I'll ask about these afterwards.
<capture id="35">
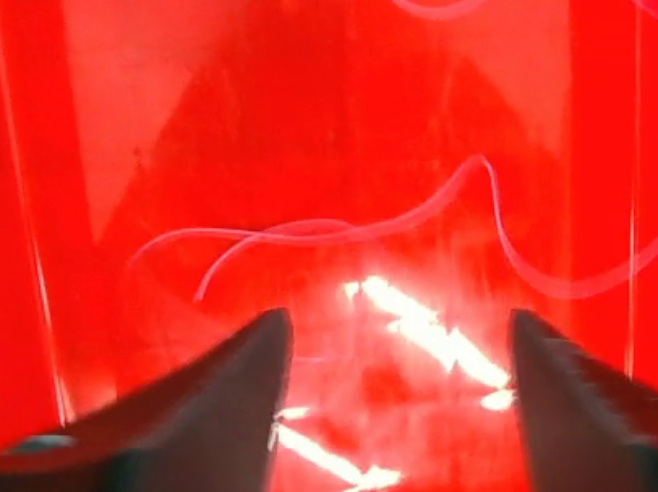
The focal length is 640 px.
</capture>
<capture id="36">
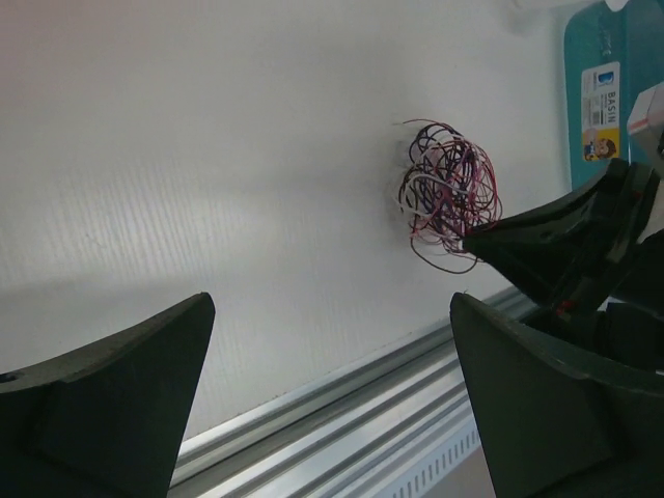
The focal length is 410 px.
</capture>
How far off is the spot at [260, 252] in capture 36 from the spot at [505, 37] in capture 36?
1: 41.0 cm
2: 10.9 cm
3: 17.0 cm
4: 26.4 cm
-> 1: 41.0 cm
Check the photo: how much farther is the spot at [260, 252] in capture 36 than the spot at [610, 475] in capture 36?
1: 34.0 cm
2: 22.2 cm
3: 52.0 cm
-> 2: 22.2 cm
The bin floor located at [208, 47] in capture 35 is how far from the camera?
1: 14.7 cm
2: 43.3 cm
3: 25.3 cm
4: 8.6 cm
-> 3: 25.3 cm
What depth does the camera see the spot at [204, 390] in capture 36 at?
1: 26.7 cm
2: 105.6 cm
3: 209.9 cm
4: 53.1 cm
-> 1: 26.7 cm
